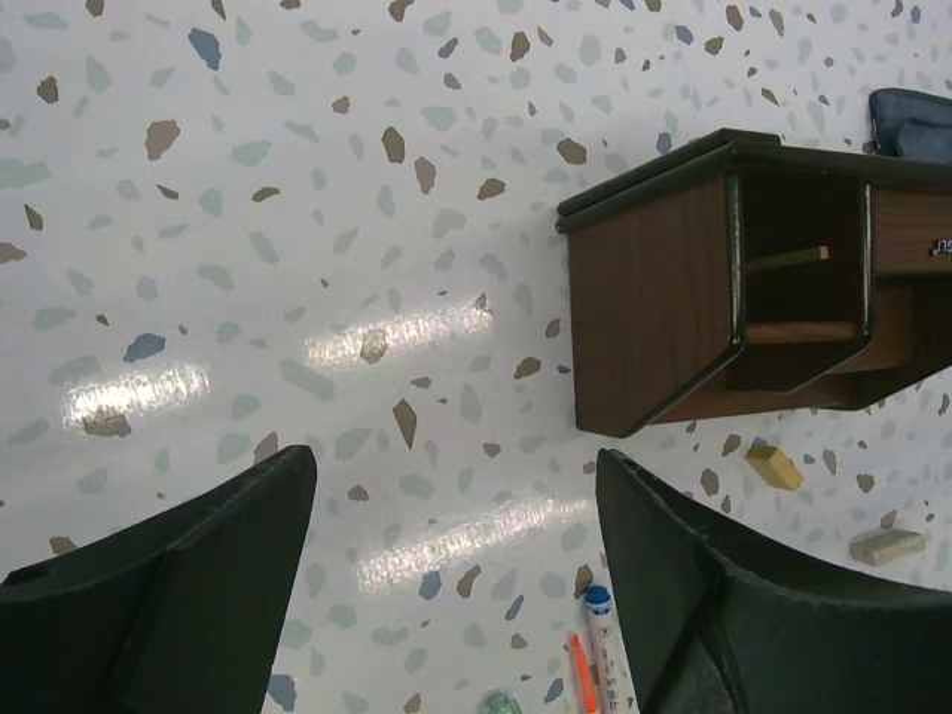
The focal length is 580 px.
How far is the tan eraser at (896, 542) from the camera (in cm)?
44.7
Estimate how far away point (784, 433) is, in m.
0.412
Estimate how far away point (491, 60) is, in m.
0.346
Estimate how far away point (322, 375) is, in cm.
30.5
